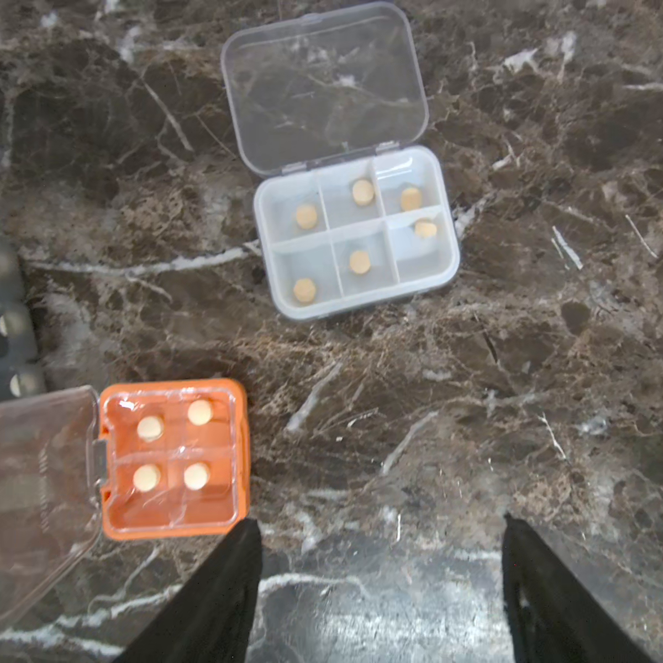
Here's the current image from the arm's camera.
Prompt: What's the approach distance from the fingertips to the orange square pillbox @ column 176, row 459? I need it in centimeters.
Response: 7.5 cm

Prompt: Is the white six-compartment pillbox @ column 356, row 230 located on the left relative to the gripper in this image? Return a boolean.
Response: True

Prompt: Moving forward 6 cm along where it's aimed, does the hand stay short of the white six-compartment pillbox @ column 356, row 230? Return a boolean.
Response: True

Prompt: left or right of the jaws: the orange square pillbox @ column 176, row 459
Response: Left

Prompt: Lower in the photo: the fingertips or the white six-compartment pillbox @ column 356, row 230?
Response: The fingertips

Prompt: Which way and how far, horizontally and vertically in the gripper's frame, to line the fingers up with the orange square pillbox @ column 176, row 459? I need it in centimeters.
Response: Left by 10.0 cm / down by 4.7 cm

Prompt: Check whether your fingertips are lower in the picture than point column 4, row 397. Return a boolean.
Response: True

